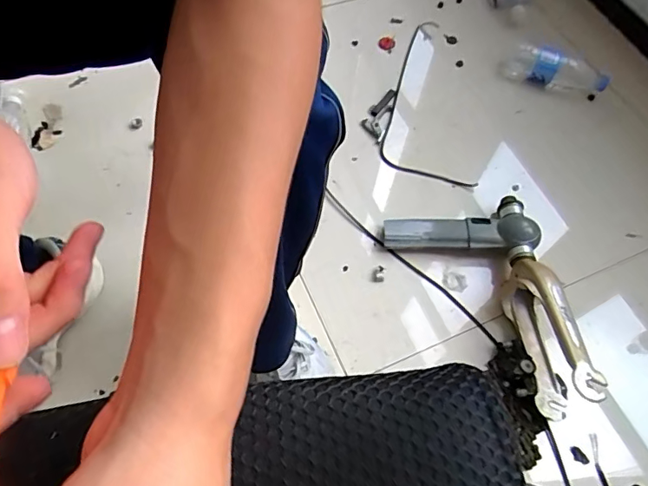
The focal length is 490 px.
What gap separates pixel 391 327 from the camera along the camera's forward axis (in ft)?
2.57

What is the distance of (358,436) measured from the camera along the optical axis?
26.7 centimetres

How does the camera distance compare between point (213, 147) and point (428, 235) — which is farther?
point (428, 235)

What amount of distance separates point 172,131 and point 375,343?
2.068 ft

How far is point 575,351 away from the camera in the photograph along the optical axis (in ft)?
2.16

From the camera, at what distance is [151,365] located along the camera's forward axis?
158mm

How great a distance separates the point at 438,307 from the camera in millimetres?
811

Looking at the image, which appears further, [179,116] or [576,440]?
[576,440]

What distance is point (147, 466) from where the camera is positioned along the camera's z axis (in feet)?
0.45

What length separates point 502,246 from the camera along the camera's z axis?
799 millimetres

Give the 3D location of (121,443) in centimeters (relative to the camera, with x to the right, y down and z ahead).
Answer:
(-5.9, 5.9, 14.3)

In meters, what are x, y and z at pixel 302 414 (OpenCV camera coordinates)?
(-0.012, 0.095, 0.272)

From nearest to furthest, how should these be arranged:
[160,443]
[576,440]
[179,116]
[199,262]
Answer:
[160,443] → [199,262] → [179,116] → [576,440]

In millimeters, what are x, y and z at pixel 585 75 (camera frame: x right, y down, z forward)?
(559, -359, 1049)

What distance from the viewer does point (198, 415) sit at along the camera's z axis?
0.491ft

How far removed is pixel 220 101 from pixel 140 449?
129 mm

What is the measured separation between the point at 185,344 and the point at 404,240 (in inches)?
27.49

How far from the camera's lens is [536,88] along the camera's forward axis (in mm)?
1022

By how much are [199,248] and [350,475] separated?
15.5cm

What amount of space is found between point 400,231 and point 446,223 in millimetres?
80

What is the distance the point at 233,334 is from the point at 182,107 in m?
0.10

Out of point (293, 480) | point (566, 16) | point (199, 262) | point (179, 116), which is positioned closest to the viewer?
point (199, 262)

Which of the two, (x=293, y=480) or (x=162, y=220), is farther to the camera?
(x=293, y=480)
